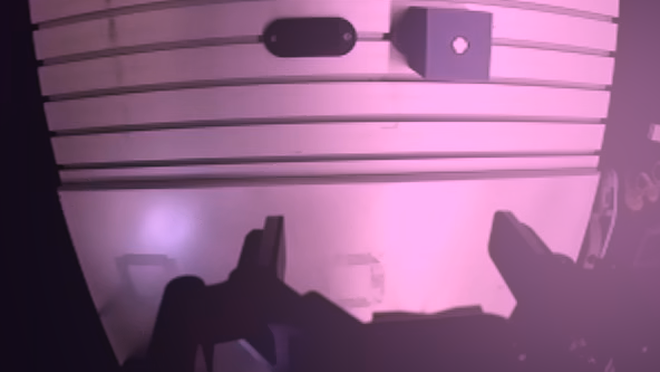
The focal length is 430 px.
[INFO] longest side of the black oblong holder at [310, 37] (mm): 111
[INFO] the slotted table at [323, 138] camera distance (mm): 524
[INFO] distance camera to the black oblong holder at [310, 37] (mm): 459
